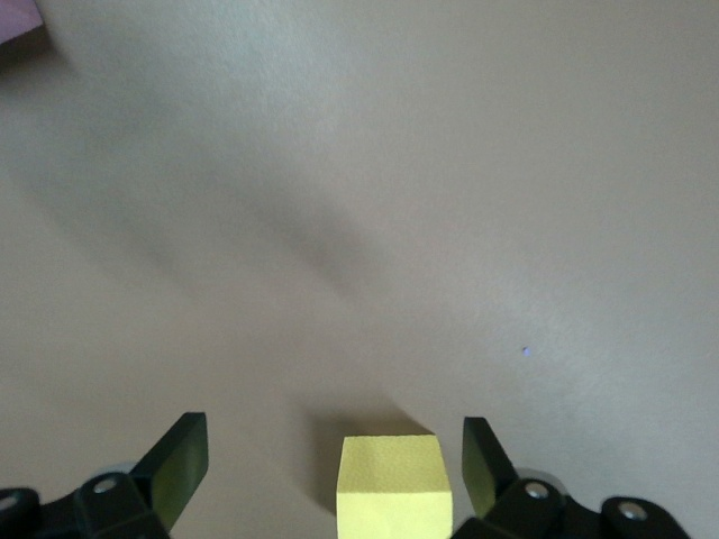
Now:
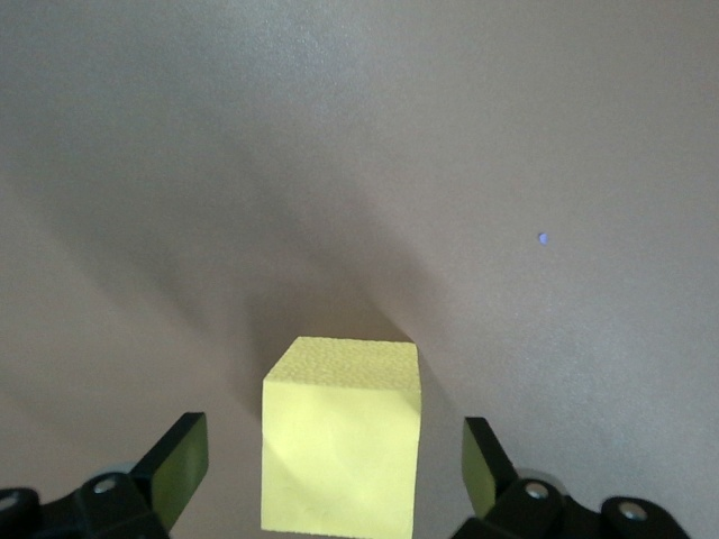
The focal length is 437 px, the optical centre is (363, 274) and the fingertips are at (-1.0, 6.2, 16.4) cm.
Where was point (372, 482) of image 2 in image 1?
out of view
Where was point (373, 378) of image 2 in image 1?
[414, 481]
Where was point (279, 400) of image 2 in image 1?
[349, 507]
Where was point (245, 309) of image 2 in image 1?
[302, 414]
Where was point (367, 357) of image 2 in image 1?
[404, 456]
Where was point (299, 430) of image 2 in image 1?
[365, 526]
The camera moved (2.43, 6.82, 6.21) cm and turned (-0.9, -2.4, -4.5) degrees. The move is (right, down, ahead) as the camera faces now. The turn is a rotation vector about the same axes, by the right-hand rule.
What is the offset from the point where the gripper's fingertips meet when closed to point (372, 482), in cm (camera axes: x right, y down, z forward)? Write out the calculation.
Same point in image 1: out of view, so can't triangulate
Estimated depth ≈ 16.3 cm
Right of the camera = (x − centre x) × depth ÷ focal length = (372 − 363) × 16.3 ÷ 437 = 0.3 cm
Down from the camera = (y − centre y) × depth ÷ focal length = (482 − 274) × 16.3 ÷ 437 = 7.8 cm
From the fingertips = (right, down, depth) − fingertips = (0.3, 7.8, 16.3) − (-1.0, 6.2, 16.4) = (1.3, 1.6, -0.1) cm
Between the fingers? maybe
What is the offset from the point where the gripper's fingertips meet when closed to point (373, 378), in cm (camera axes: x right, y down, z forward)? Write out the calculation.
Same point in image 1: (414, 481)
Lens distortion: small
Corrected for the turn = (414, 481) rotated by (0.9, 2.4, 4.5) degrees = (416, 478)
Parallax in y = 478 − 378 = 100 px
Pixels from centre = 478 − 274 = 204 px
Depth = (focal length × move down − pixels from centre × move ahead) ÷ parallax = (437 × 6.82 − 204 × 6.21) ÷ 100 = (2980.34 − 1266.84) ÷ 100 = 1713.5 ÷ 100 = 17.1 cm
Right of the camera = (x − centre x) × depth ÷ focal length = (373 − 363) × 17.1 ÷ 437 = 0.4 cm
Down from the camera = (y − centre y) × depth ÷ focal length = (378 − 274) × 17.1 ÷ 437 = 4.1 cm
From the fingertips = (right, down, depth) − fingertips = (0.4, 4.1, 17.1) − (-1.0, 6.2, 16.4) = (1.4, -2.1, 0.7) cm
Between the fingers? no
